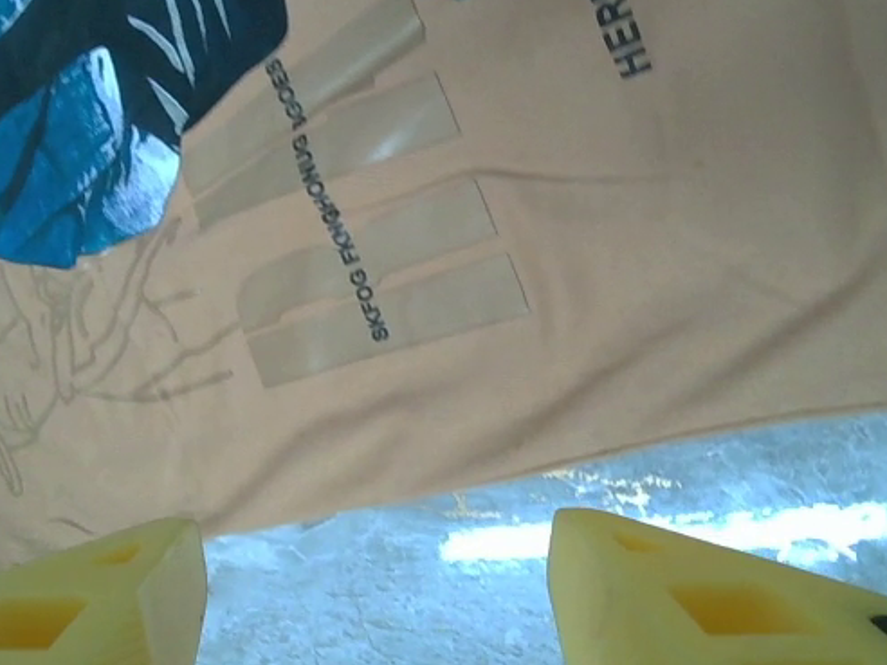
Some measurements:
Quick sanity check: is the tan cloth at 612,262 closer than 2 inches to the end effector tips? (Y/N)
N
